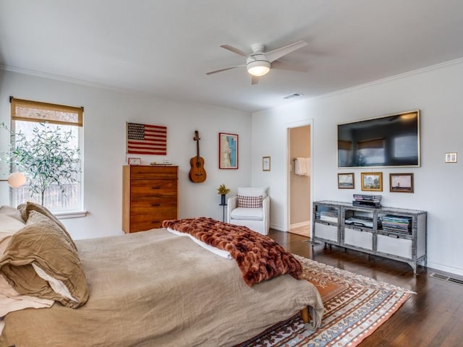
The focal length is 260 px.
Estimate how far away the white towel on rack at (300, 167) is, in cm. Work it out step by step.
Edge pixels: (300, 157), (300, 175)
Real span ≈ 39.0 cm
Apparent span = 175 - 157 = 18 px
Distance = focal length * real span / apparent span = 260 * 39.0 / 18 = 563.3 cm
